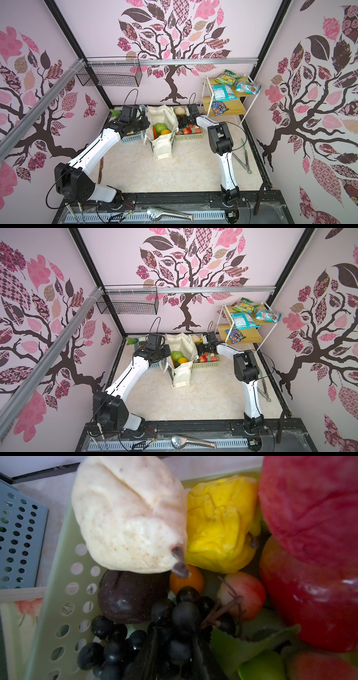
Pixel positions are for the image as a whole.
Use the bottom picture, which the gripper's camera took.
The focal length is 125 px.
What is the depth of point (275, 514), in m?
0.05
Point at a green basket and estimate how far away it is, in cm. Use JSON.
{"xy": [58, 591], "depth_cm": 9.2}
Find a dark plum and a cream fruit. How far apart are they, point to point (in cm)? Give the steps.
Dark plum: pixel (131, 595), depth ≈ 9.2 cm
Cream fruit: pixel (128, 518), depth ≈ 5.4 cm
Difference across the image ≈ 4.2 cm
Depth difference = 9.2 − 5.4 = 3.8 cm
Distance = √(difference across the image² + depth difference²) = √(4.2² + 3.8²) = 5.7 cm
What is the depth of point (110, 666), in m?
0.10
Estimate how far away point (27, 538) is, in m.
0.23
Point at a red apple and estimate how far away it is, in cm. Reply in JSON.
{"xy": [313, 533], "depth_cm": 4.7}
